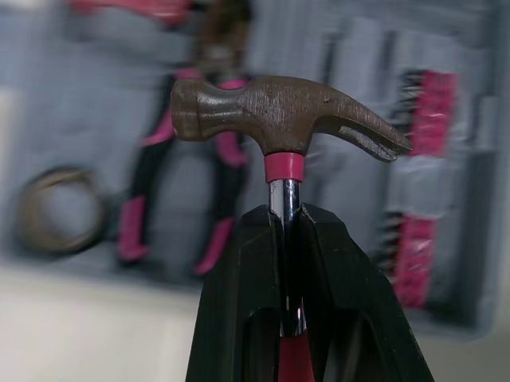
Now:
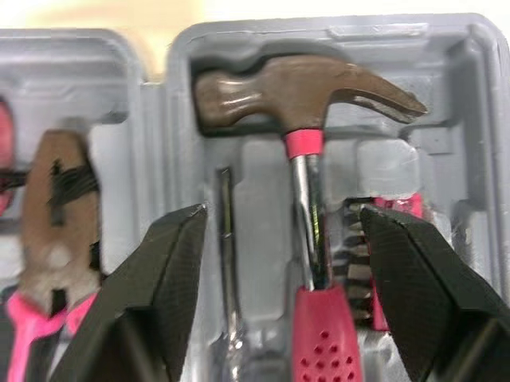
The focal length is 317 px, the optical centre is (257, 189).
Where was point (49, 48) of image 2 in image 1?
out of view
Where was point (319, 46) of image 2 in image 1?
out of view
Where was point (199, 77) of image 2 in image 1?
out of view
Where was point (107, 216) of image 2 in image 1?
[253, 37]
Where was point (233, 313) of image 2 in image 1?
hidden
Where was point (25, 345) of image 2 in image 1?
hidden
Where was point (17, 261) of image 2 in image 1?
[185, 52]
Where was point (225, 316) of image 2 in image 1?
hidden
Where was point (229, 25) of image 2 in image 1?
out of view
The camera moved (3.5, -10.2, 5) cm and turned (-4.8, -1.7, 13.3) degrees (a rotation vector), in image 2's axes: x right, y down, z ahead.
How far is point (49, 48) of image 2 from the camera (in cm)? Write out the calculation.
Match in image 1: out of view, so can't triangulate
Depth ≈ 11.0 cm
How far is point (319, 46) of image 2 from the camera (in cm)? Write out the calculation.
Match in image 1: out of view, so can't triangulate
Depth ≈ 11.3 cm
